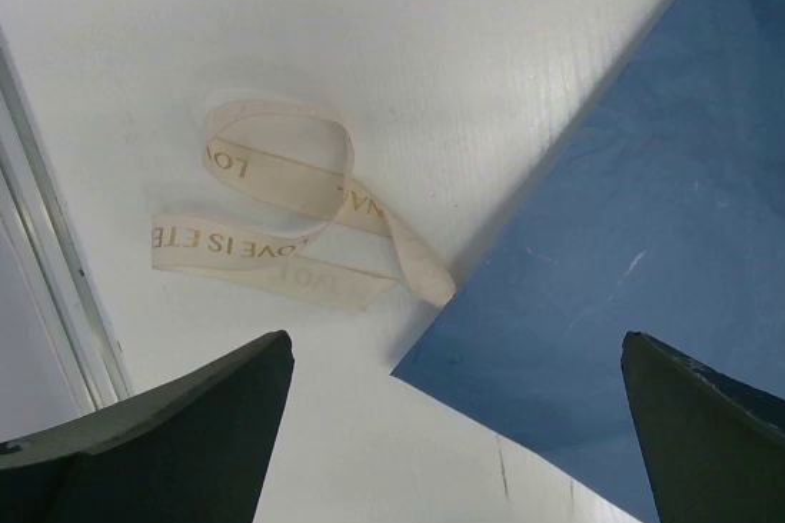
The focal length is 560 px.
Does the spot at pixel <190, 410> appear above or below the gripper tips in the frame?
In the frame, the spot at pixel <190, 410> is below the gripper tips.
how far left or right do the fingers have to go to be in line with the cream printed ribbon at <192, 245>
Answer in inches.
I'd say 5.0 in left.
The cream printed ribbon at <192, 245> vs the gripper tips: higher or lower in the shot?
The cream printed ribbon at <192, 245> is higher in the shot.
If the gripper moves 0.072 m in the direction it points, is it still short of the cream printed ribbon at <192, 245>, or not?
yes
